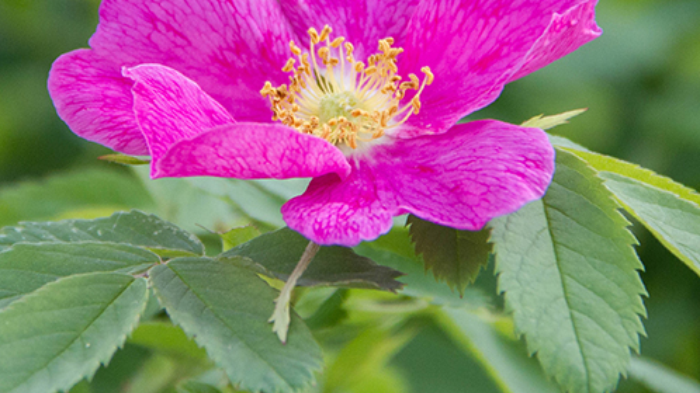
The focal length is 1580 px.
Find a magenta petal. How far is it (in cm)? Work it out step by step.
Location: (429, 181)
Edge pixels: (287, 219), (550, 152)
Size in the image = √((550 - 287)² + (219 - 152)²) = 271 px
True size ≈ 2.2 cm
Depth = focal length × true size / size in the image = 1580 × 2.2 / 271 = 12.8 cm
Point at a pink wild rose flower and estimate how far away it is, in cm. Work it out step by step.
Location: (333, 66)
Edge pixels: (55, 66), (596, 35)
Size in the image = √((596 - 55)² + (66 - 35)²) = 542 px
True size ≈ 4.6 cm
Depth = focal length × true size / size in the image = 1580 × 4.6 / 542 = 13.4 cm
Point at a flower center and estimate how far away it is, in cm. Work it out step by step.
Location: (345, 90)
Edge pixels: (262, 86), (429, 84)
Size in the image = √((429 - 262)² + (86 - 84)²) = 167 px
True size ≈ 1.5 cm
Depth = focal length × true size / size in the image = 1580 × 1.5 / 167 = 14.2 cm
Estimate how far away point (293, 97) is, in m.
0.143
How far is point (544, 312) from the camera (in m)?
0.123
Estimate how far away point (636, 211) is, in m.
0.127
